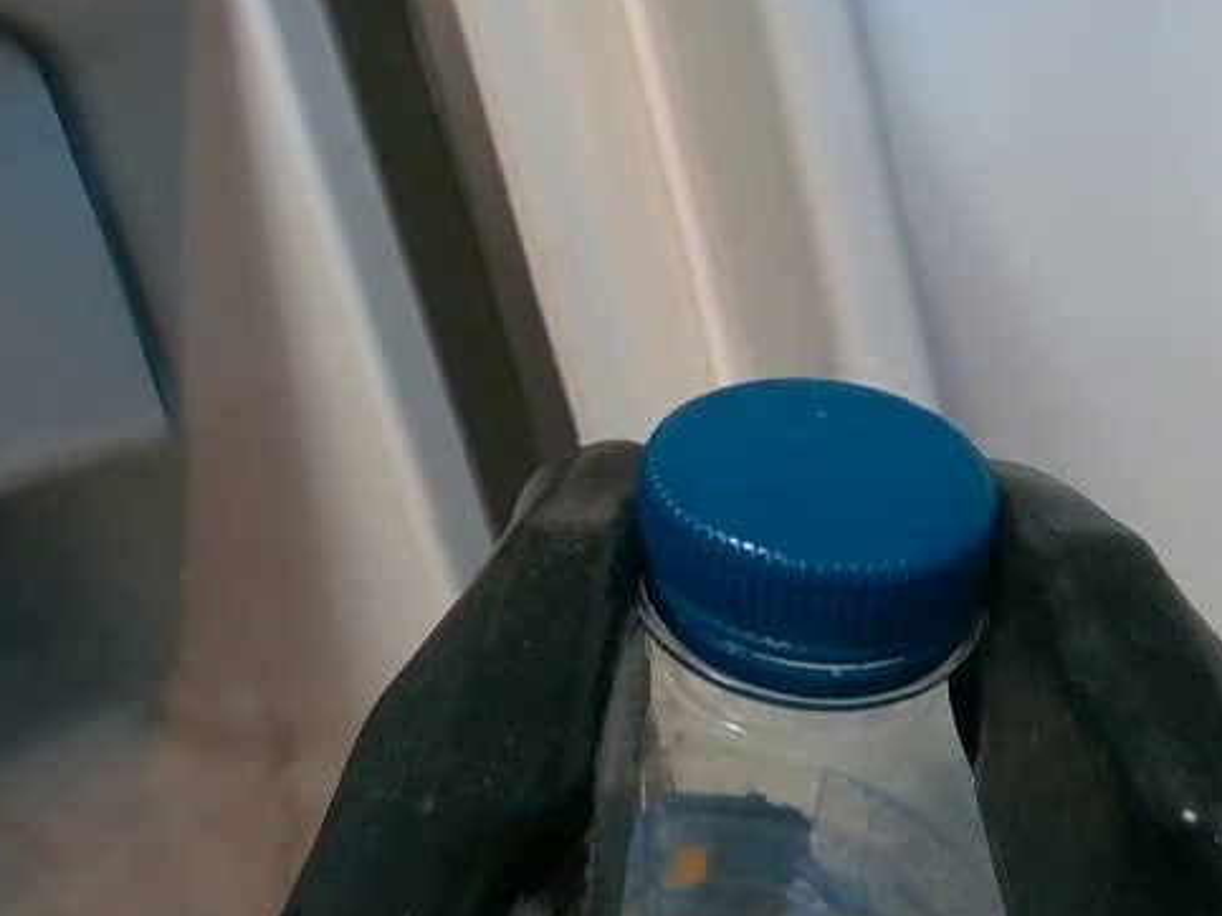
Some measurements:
Does a 12 mm opening suffice to grasp the blue cap across its width?
1. Yes 2. No
2
How far is the blue cap from me, looking through this camera?
1. 77 mm 2. 209 mm 3. 47 mm 4. 127 mm
1
Estimate the true distance between the bottle located at (838, 707) and the blue cap located at (815, 512). Give it in millimetres. A rough figure will do.
15 mm
